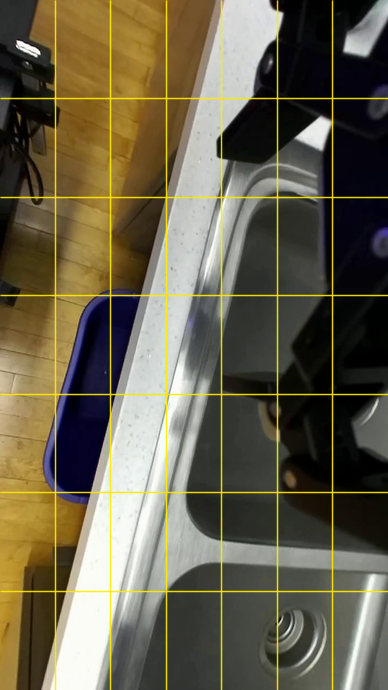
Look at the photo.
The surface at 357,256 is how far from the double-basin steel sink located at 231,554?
about 394 mm

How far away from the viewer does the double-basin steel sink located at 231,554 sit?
about 394 mm

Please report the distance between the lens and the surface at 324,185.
about 93 mm

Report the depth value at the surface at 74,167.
about 1152 mm

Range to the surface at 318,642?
about 601 mm

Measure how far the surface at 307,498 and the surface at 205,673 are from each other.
about 593 mm

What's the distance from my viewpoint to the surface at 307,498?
about 100 mm

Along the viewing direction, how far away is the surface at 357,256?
about 74 mm

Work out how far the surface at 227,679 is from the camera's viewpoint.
about 544 mm

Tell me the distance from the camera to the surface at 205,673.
about 530 mm

